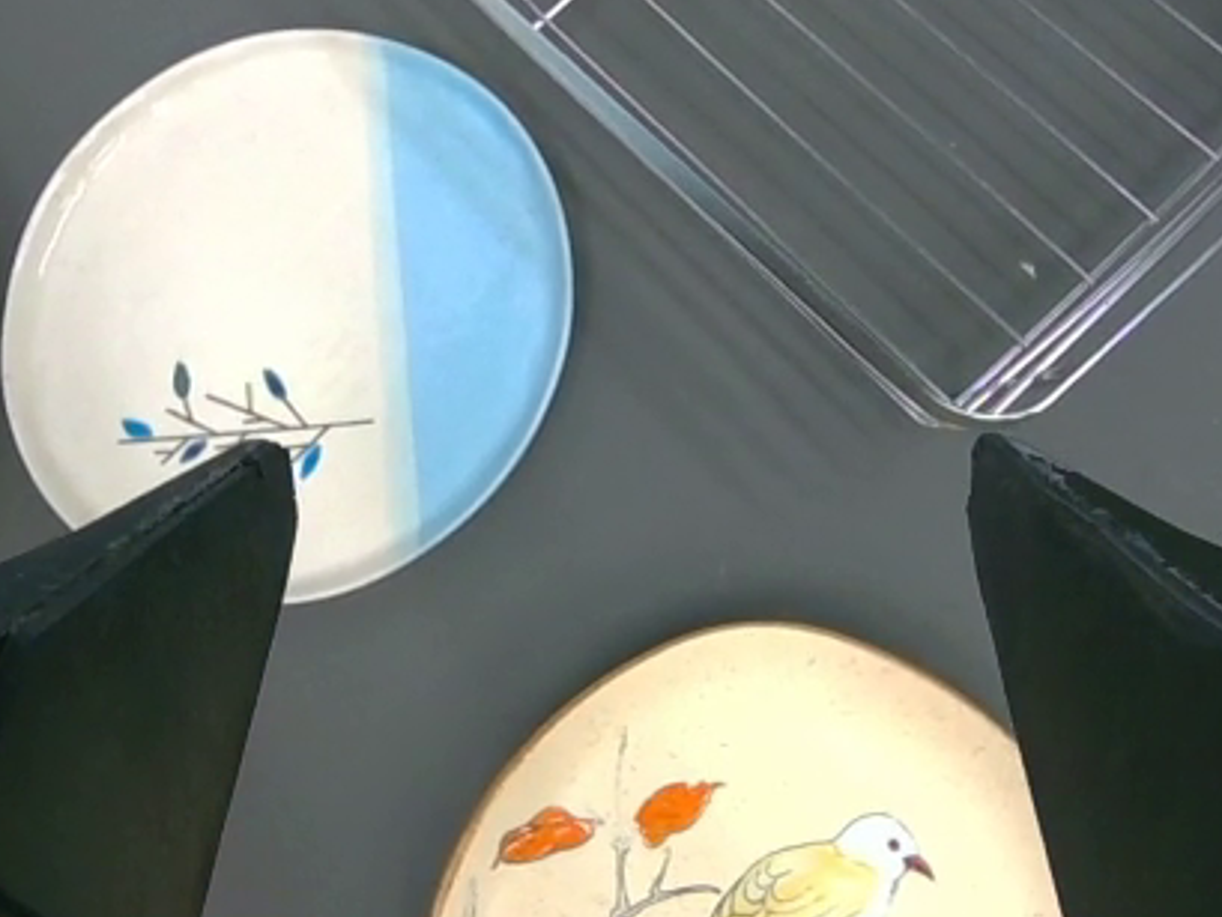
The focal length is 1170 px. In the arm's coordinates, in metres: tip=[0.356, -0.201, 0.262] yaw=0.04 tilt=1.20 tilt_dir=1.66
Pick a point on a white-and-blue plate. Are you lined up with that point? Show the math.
White-and-blue plate: at (300, 249)
Where the gripper would land if it went straight down: (724, 613)
Gap right in the image ≈ -0.148 m
Gap up in the image ≈ 0.126 m
Image right, in the arm's axes = (cos(yaw), sin(yaw)) = (cos(0.04), sin(0.04)) = (0.999, 0.040)
Image up, in the arm's axes = (-sin(yaw), cos(yaw)) = (-0.040, 0.999)
Move = gap right × image right + gap up × image up = -0.148 × (0.999, 0.040) + 0.126 × (-0.040, 0.999) = (-0.153, 0.120) m
New position = tip + move = (0.356, -0.201) + (-0.153, 0.120) = (0.203, -0.081) m
Distance to move = √((-0.153)² + 0.120²) = 0.194 m
Lined up (within 0.02 m)? 0.194 ≥ 0.02, so no
